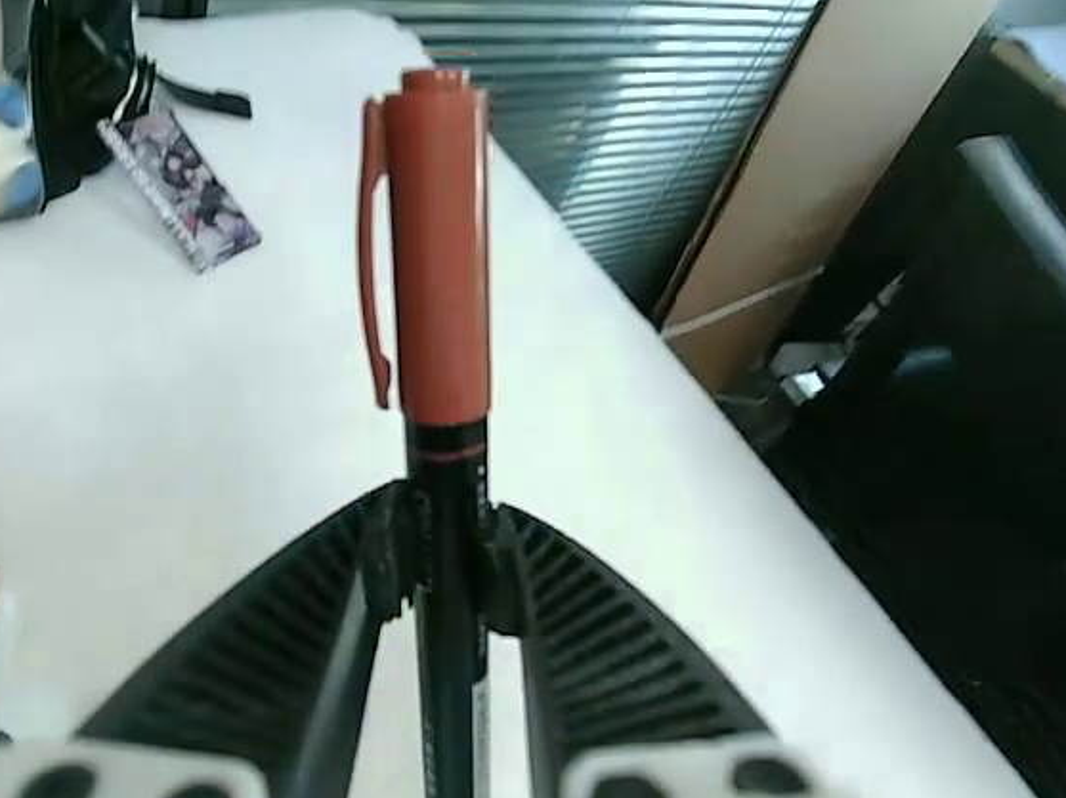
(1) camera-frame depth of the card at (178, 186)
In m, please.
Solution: Maybe 0.530 m.
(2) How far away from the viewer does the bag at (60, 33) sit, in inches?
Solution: Looks like 17.7 in.
